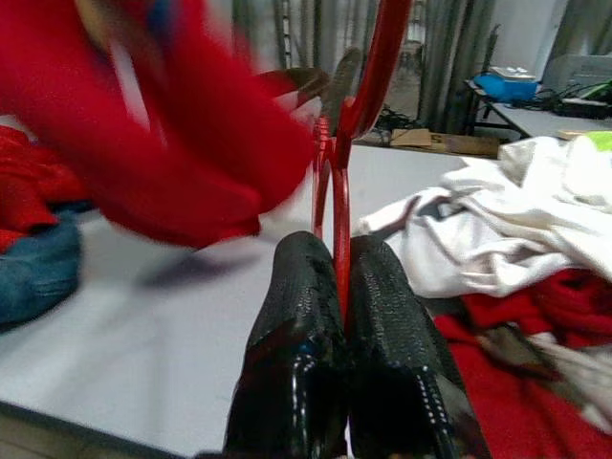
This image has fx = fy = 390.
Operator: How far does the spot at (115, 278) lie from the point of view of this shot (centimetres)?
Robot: About 34.1 centimetres.
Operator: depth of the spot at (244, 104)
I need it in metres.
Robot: 0.264 metres.
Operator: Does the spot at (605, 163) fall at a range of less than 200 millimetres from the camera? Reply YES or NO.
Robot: NO
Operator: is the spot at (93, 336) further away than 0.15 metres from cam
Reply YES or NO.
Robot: YES
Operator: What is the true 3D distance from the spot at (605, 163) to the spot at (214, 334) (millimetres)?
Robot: approx 369 millimetres
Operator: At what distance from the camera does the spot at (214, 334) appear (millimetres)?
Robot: 289 millimetres.
